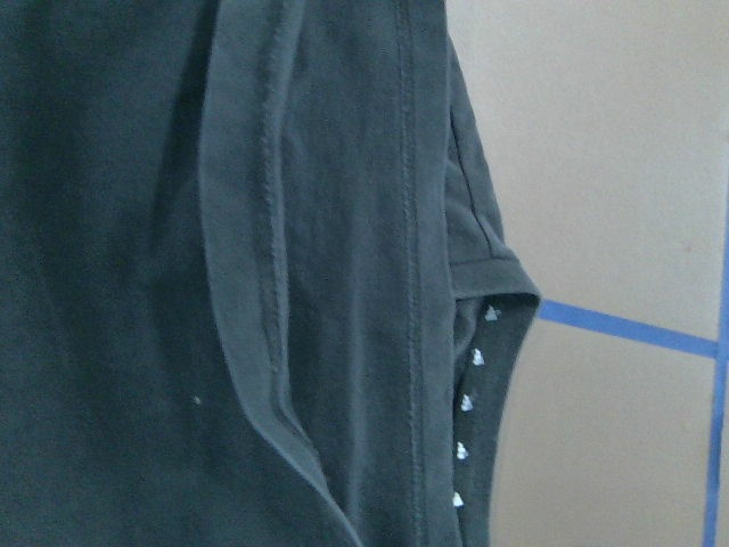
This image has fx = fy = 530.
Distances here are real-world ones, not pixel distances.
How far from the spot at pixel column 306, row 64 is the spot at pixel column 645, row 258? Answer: approx. 7.9 inches
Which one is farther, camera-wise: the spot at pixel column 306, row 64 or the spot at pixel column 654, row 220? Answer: the spot at pixel column 654, row 220
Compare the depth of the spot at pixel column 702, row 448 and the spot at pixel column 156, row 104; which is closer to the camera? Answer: the spot at pixel column 156, row 104
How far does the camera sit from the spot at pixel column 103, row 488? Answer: approx. 6.6 inches
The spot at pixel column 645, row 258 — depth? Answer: approx. 11.1 inches
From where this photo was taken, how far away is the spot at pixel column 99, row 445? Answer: approx. 6.7 inches
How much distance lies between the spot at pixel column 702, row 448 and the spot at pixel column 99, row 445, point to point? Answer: approx. 11.7 inches
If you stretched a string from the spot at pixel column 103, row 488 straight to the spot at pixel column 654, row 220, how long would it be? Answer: approx. 11.2 inches
